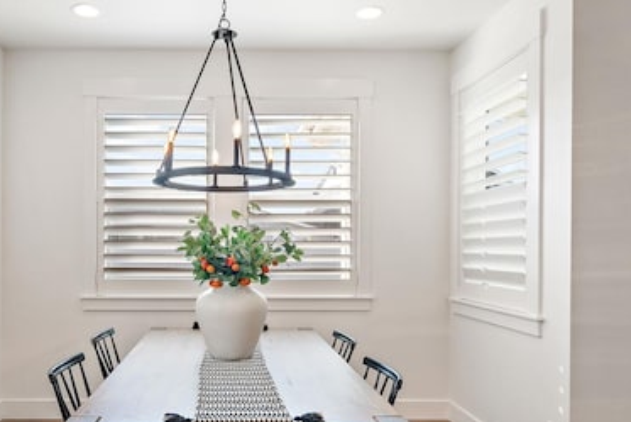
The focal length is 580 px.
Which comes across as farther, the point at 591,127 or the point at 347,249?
the point at 347,249

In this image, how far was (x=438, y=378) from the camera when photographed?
437cm

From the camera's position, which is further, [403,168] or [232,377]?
[403,168]

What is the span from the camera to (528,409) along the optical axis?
331cm

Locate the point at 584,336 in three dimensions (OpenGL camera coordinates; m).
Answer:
(1.27, -0.61, -2.97)

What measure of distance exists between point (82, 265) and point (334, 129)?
2.08 meters

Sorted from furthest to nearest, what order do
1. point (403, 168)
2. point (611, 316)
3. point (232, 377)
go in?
point (403, 168) > point (611, 316) > point (232, 377)

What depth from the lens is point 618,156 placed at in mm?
3037

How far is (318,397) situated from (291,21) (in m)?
2.50

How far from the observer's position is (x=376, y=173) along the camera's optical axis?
438 cm

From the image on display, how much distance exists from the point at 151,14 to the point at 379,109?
176cm

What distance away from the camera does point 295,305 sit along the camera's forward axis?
4217 mm

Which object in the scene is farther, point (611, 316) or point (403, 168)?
point (403, 168)

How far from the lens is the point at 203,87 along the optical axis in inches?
166

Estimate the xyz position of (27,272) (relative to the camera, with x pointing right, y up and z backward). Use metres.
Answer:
(-2.08, -0.44, -3.96)

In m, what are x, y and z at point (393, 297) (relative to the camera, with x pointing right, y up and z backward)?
(0.55, -0.64, -4.35)

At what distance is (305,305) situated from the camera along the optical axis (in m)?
4.23

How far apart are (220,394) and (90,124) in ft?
8.92

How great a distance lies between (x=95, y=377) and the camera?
3.95m

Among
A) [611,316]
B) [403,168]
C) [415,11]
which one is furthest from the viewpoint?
[403,168]

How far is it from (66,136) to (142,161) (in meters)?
0.59

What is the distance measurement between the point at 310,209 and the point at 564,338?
1.90 metres

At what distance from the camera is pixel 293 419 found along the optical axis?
5.95 ft
